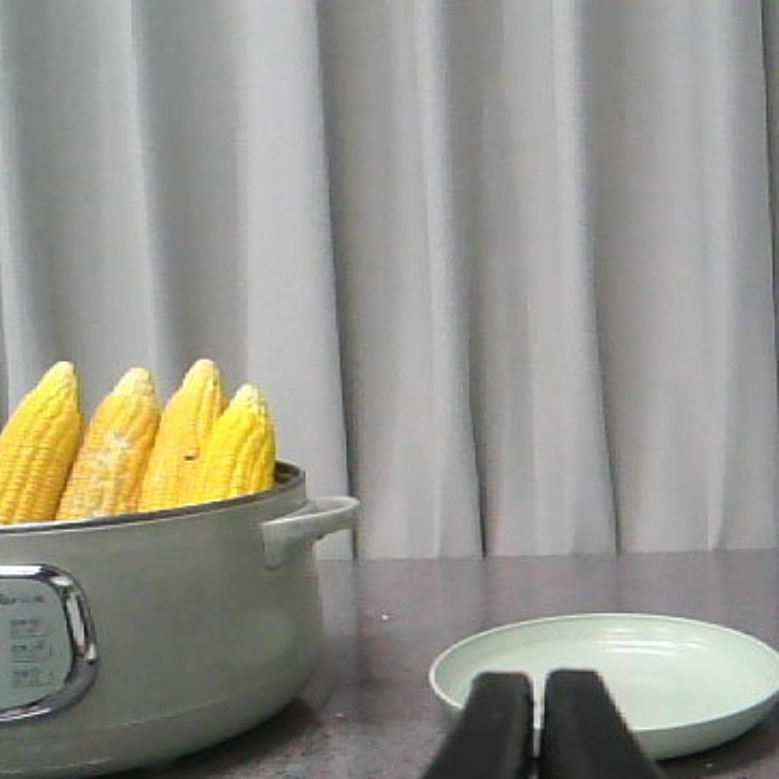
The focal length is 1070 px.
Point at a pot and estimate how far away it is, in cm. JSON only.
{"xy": [59, 650], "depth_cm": 48.6}
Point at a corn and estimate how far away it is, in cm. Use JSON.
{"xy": [20, 478], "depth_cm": 62.9}
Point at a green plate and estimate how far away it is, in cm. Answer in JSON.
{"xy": [691, 683], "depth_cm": 61.7}
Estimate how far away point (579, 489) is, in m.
1.00
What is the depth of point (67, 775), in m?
0.51
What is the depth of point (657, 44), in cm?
96.1
